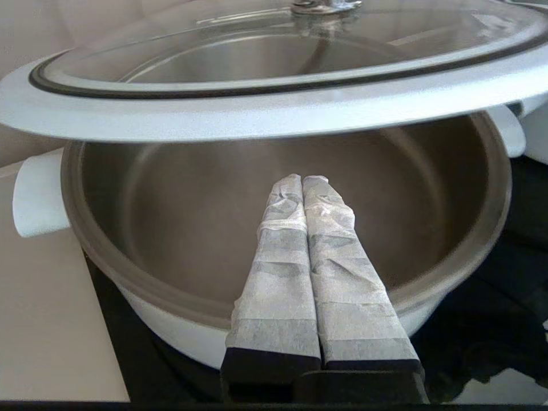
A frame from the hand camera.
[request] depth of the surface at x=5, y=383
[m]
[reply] about 0.270 m
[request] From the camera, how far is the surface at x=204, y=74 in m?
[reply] about 0.371 m
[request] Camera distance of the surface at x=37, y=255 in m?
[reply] about 0.345 m
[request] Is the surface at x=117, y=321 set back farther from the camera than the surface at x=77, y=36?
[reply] no
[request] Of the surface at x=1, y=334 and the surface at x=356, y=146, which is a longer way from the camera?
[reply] the surface at x=356, y=146
